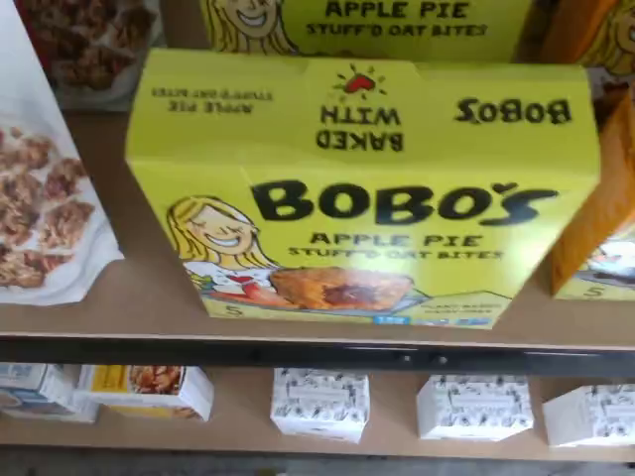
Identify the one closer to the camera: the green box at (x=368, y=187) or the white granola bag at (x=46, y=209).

the green box

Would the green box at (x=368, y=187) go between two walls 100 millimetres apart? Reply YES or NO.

NO

